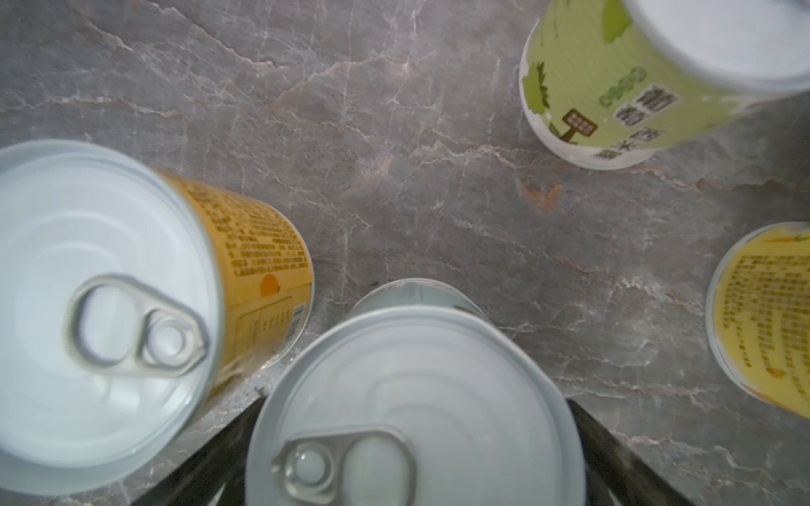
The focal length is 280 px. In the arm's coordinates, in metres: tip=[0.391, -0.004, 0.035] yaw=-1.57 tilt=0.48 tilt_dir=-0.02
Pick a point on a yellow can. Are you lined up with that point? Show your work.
Yellow can: pixel (749, 273)
Spot straight below the gripper: (411, 413)
Error right in the picture ≈ 0.133 m
Error up in the picture ≈ 0.042 m
Picture right, in the arm's axes = (cos(yaw), sin(yaw)) = (cos(-1.57), sin(-1.57)) = (0.001, -1.000)
Picture up, in the arm's axes = (-sin(yaw), cos(yaw)) = (1.000, 0.001)
Move = error right × picture right + error up × picture up = 0.133 × (0.001, -1.000) + 0.042 × (1.000, 0.001) = (0.042, -0.133) m
Goal = tip + move = (0.391, -0.004) + (0.042, -0.133) = (0.433, -0.137) m
Distance to move = √(0.042² + (-0.133)²) = 0.139 m
Lined up (within 0.02 m)? 0.139 ≥ 0.02, so no
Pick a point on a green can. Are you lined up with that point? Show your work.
Green can: pixel (625, 87)
Spot straight below the gripper: (411, 413)
Error right in the picture ≈ 0.059 m
Error up in the picture ≈ 0.092 m
Picture right, in the arm's axes = (cos(yaw), sin(yaw)) = (cos(-1.57), sin(-1.57)) = (0.001, -1.000)
Picture up, in the arm's axes = (-sin(yaw), cos(yaw)) = (1.000, 0.001)
Move = error right × picture right + error up × picture up = 0.059 × (0.001, -1.000) + 0.092 × (1.000, 0.001) = (0.092, -0.059) m
Goal = tip + move = (0.391, -0.004) + (0.092, -0.059) = (0.483, -0.063) m
Distance to move = √(0.092² + (-0.059)²) = 0.109 m
Lined up (within 0.02 m)? 0.109 ≥ 0.02, so no
